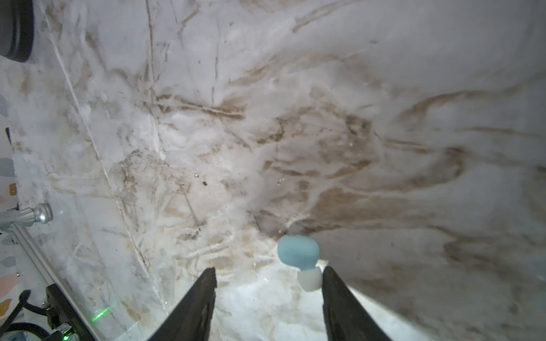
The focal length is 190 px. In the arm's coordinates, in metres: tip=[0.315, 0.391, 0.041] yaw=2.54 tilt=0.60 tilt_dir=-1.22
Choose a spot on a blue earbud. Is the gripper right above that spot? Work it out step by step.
Blue earbud: at (298, 251)
Going straight down, the gripper lands at: (279, 262)
Offset right in the picture ≈ 0.010 m
Offset up in the picture ≈ 0.010 m
Picture right, in the arm's axes = (cos(yaw), sin(yaw)) = (cos(2.54), sin(2.54)) = (-0.824, 0.566)
Picture up, in the arm's axes = (-sin(yaw), cos(yaw)) = (-0.566, -0.824)
Move = offset right × picture right + offset up × picture up = 0.010 × (-0.824, 0.566) + 0.010 × (-0.566, -0.824) = (-0.014, -0.003) m
New position = tip + move = (0.315, 0.391) + (-0.014, -0.003) = (0.301, 0.388) m
Length of the move = √((-0.014)² + (-0.003)²) = 0.014 m
Lined up (within 0.02 m)? 0.014 < 0.02, so yes
